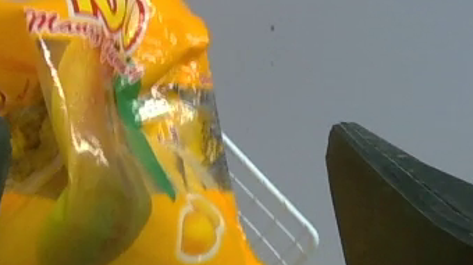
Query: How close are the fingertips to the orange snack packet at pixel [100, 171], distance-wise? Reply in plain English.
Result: Estimated at 2.4 cm.
